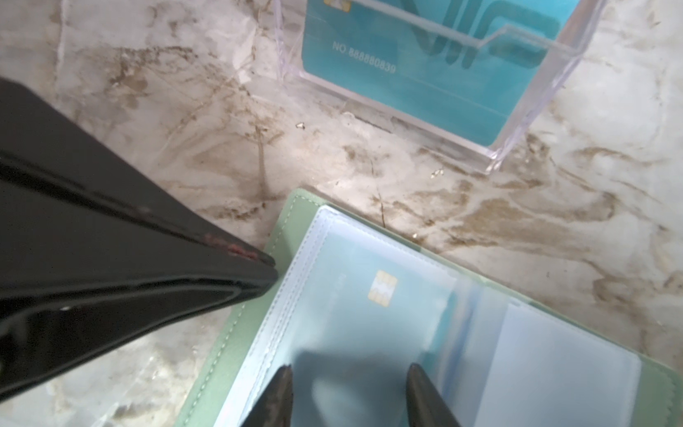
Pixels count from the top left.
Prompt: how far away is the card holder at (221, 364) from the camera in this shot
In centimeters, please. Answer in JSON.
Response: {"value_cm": 10.3}

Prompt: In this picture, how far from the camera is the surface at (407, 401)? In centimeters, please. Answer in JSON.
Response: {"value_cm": 9.1}

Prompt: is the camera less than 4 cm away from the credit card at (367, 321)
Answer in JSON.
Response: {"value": false}

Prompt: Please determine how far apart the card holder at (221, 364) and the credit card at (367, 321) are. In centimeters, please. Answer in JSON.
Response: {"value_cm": 5.6}

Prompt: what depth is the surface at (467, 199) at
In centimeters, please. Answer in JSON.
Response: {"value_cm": 11.6}

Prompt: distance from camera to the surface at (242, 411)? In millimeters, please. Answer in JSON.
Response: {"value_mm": 98}

